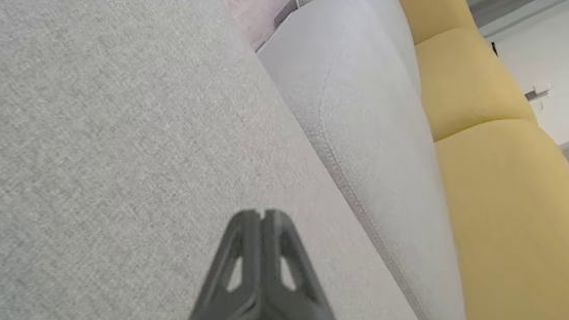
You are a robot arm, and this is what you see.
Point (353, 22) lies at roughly 46.4 inches from the camera.
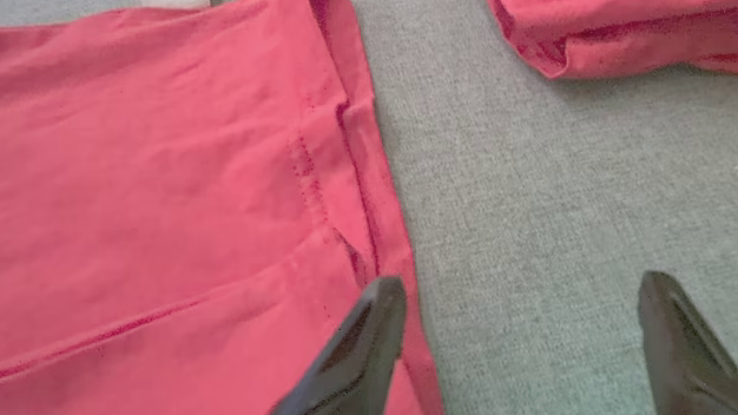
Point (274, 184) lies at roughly 7.3 inches from the camera.
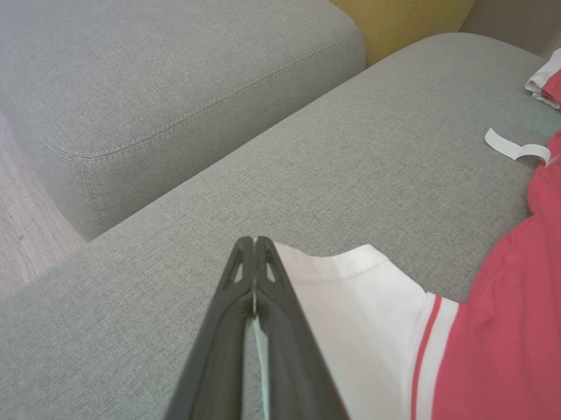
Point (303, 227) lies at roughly 8.4 inches from the camera.
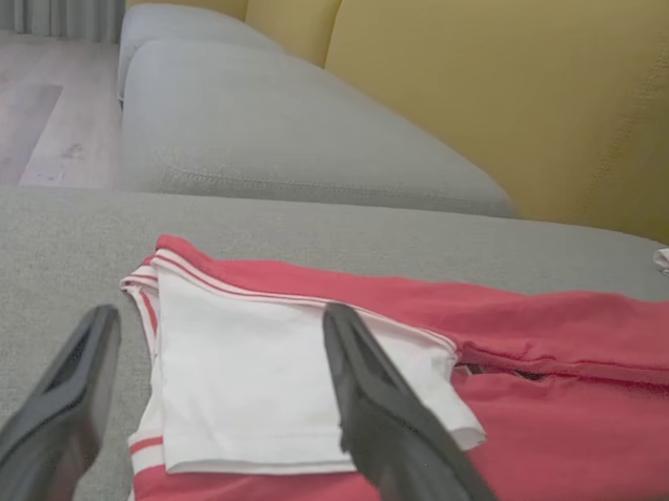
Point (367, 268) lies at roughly 14.7 inches from the camera.
